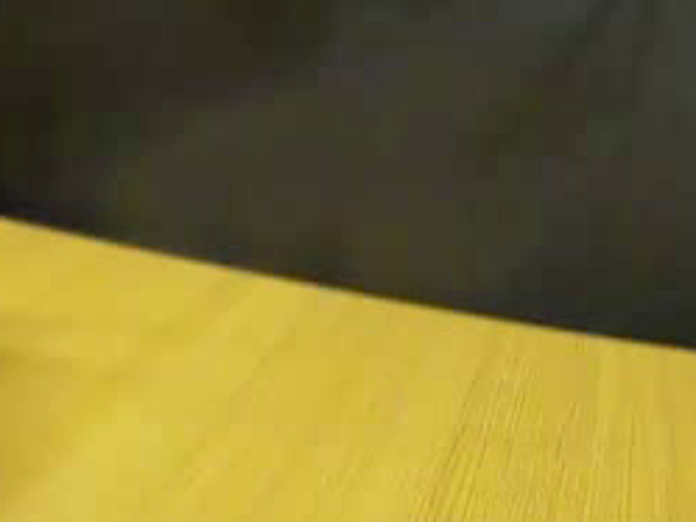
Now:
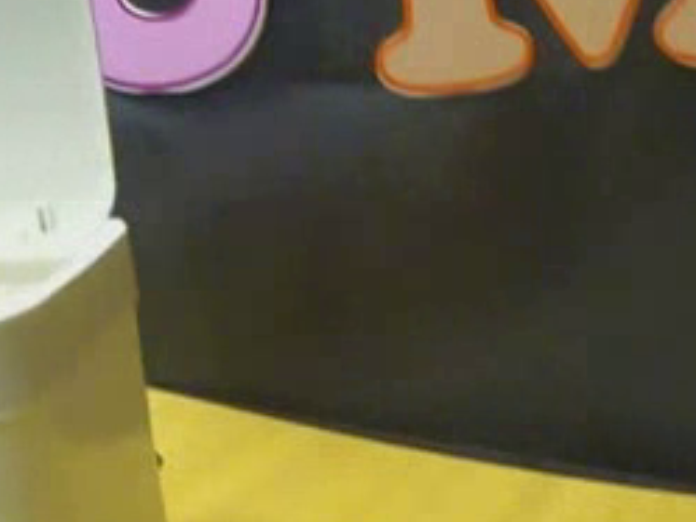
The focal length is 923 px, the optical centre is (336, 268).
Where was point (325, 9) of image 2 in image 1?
out of view
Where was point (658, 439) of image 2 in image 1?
[344, 245]
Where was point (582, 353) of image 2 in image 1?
[272, 152]
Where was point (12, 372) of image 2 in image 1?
out of view
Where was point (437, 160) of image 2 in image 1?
out of view
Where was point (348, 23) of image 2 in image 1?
out of view
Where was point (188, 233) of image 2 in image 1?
out of view
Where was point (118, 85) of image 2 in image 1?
out of view
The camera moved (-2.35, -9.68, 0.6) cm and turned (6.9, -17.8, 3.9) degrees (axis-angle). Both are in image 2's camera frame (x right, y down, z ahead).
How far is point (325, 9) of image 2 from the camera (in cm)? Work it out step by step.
In image 1: out of view, so can't triangulate
Depth by eye ~ 72.2 cm
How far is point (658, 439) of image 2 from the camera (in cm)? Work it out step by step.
In image 1: (344, 245)
Lens distortion: too large to triangulate
Depth by eye ~ 69.5 cm
